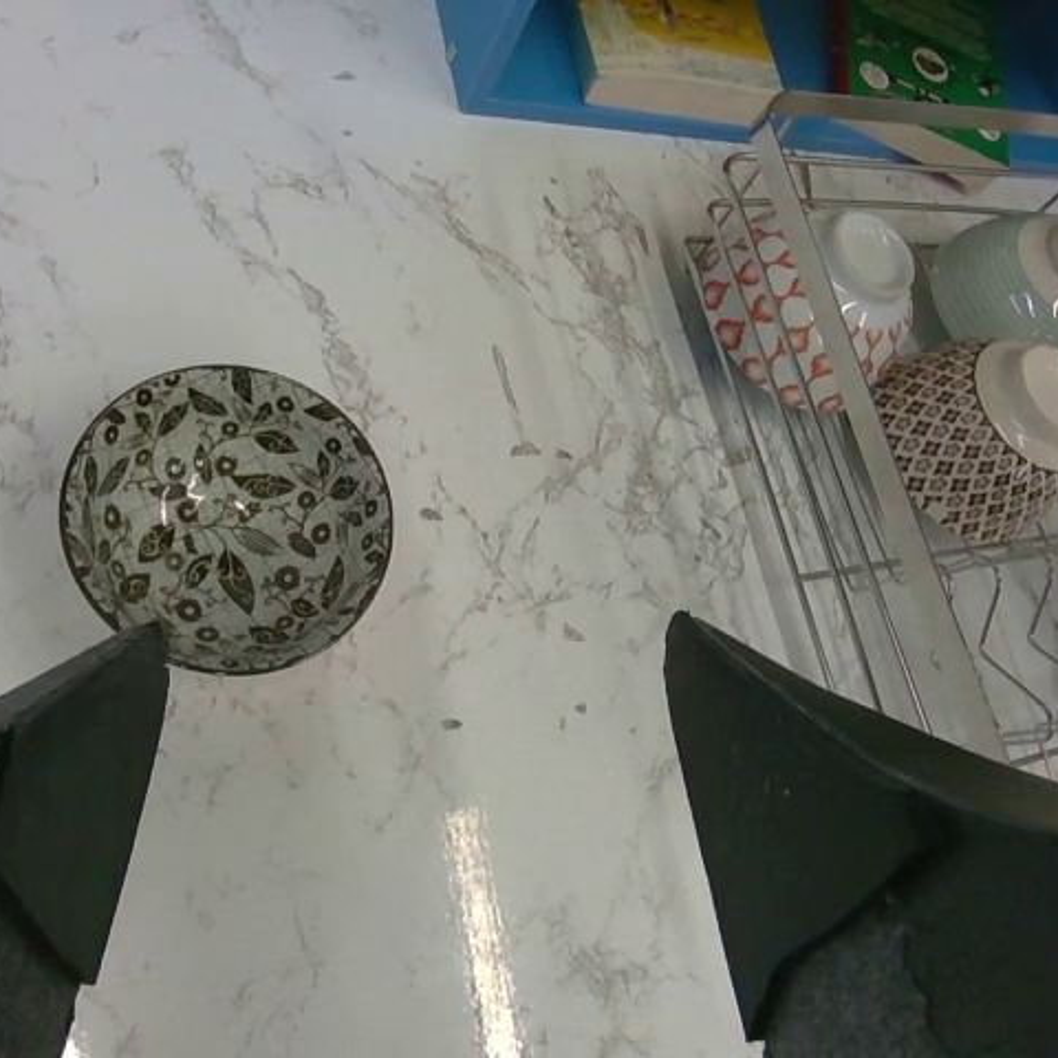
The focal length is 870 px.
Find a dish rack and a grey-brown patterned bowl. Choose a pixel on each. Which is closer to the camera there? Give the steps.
Dish rack: at (1034, 618), depth ≈ 49.3 cm
Grey-brown patterned bowl: at (225, 501), depth ≈ 35.7 cm
Comparison: 35.7 < 49.3
Answer: grey-brown patterned bowl
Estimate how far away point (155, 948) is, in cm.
30.9
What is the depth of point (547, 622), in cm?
39.7
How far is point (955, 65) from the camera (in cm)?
58.7
